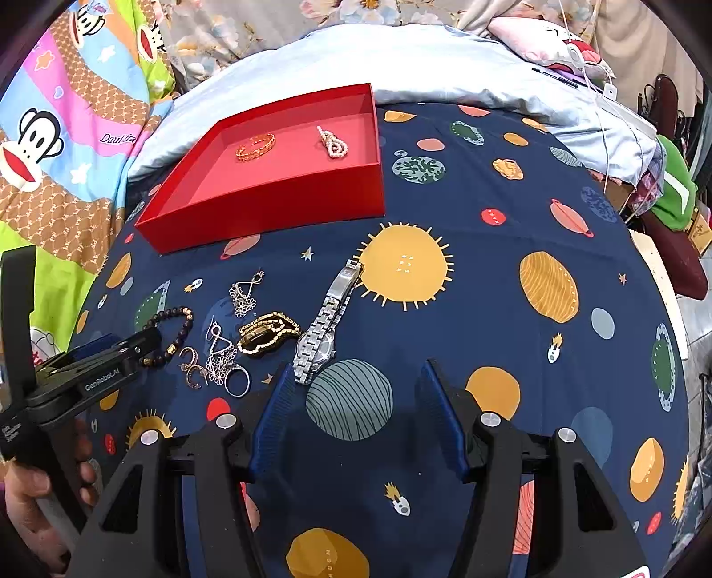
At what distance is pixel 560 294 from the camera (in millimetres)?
156

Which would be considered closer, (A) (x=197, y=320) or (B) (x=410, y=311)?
(B) (x=410, y=311)

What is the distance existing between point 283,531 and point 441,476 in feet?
0.308

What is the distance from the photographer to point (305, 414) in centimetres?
14.7

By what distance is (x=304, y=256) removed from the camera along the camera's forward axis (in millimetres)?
202

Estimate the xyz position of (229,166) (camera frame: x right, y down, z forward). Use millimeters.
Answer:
(-172, -179, 311)

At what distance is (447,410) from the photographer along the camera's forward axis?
8.3cm

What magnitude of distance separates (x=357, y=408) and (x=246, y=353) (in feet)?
0.248

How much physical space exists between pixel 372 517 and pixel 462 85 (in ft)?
1.640

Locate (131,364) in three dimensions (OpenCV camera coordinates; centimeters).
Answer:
(-14.6, 4.2, 13.0)

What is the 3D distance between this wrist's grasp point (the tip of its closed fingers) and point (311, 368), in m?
0.039

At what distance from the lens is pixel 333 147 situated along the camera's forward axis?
0.272 m

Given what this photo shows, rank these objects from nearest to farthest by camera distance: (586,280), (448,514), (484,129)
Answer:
(448,514)
(586,280)
(484,129)

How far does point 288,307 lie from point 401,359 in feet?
0.272

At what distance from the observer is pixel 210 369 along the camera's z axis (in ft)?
0.554

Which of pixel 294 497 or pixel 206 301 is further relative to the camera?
pixel 206 301

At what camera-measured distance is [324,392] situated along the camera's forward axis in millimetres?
152

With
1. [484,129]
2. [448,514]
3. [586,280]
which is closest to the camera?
[448,514]

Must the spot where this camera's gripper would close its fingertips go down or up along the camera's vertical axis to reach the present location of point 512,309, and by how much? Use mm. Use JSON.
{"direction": "up", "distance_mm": 30}

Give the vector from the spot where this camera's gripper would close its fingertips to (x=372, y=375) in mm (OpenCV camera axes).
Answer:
(7, 6, 24)

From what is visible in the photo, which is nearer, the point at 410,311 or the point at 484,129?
the point at 410,311

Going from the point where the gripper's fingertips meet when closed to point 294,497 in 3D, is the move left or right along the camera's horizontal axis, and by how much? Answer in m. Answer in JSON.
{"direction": "left", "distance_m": 0.036}

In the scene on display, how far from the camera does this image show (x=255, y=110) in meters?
0.313

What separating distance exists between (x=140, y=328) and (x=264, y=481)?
183 mm

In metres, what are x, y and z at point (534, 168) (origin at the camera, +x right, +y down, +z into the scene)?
(0.190, -0.141, 0.228)

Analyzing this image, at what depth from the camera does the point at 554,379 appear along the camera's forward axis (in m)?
0.130

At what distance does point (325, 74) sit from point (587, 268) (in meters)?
0.525
